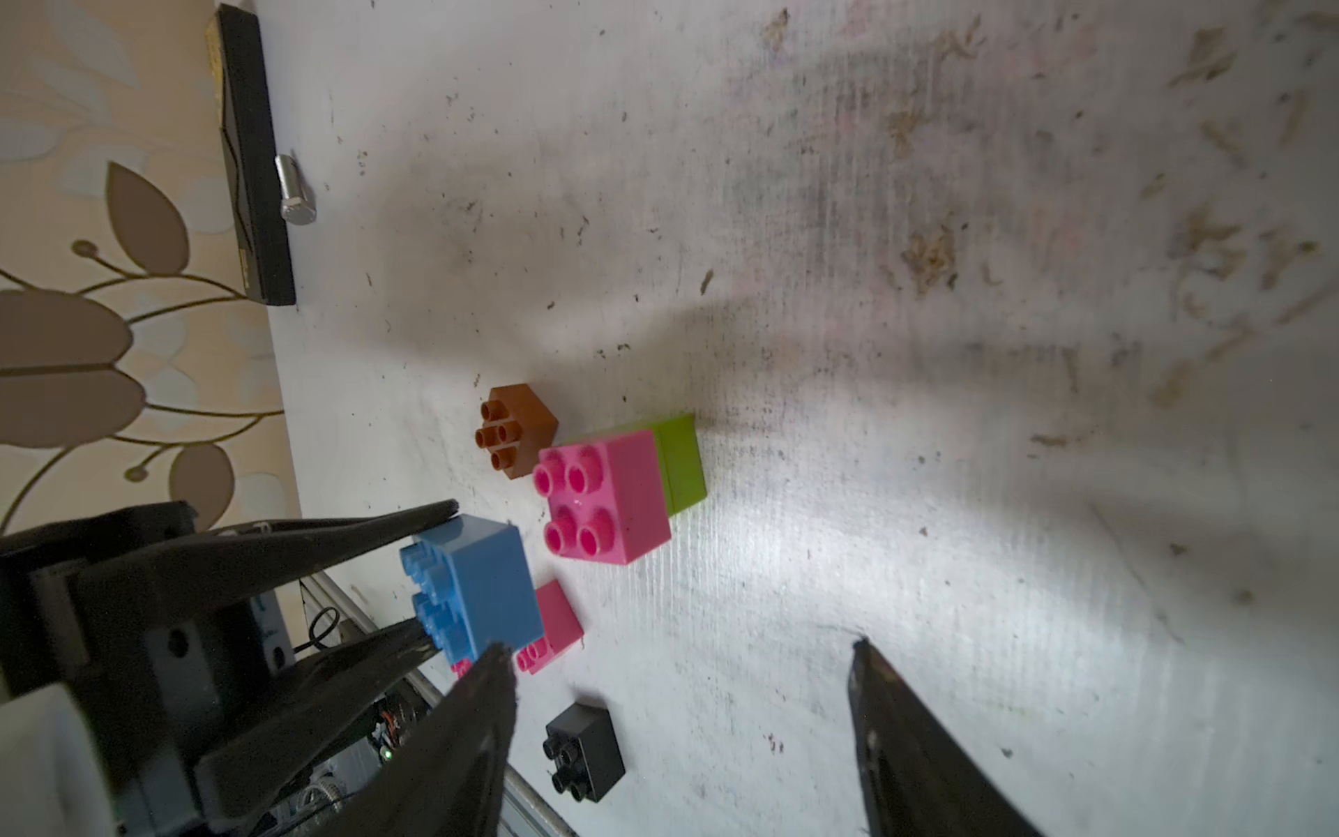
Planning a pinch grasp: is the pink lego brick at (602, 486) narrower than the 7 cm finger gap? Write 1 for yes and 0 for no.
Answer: 1
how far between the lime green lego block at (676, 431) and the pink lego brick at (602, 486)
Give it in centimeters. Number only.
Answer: 4.6
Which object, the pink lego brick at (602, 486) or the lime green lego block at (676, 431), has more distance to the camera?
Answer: lime green lego block
